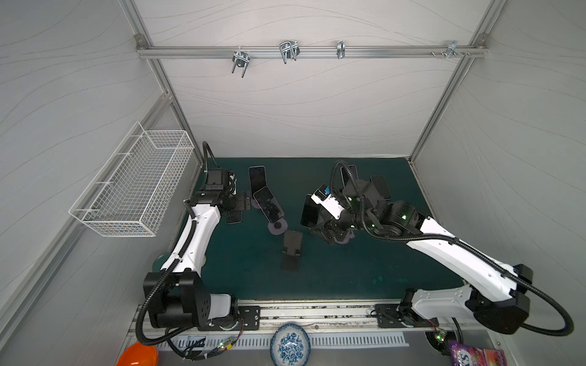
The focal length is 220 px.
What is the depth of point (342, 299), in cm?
80.1
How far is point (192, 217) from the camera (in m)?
0.525
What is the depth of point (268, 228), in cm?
97.3
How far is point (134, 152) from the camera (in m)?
0.723
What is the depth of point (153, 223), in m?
0.599
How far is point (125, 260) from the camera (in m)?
0.720
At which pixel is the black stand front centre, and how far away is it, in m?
(291, 264), 0.871 m
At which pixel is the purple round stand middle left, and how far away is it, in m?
(280, 227), 0.975 m
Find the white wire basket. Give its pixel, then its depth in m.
(129, 195), 0.692 m
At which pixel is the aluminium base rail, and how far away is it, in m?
(420, 314), 0.629 m
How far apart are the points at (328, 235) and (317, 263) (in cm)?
34.5
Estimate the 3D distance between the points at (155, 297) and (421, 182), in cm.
123.9
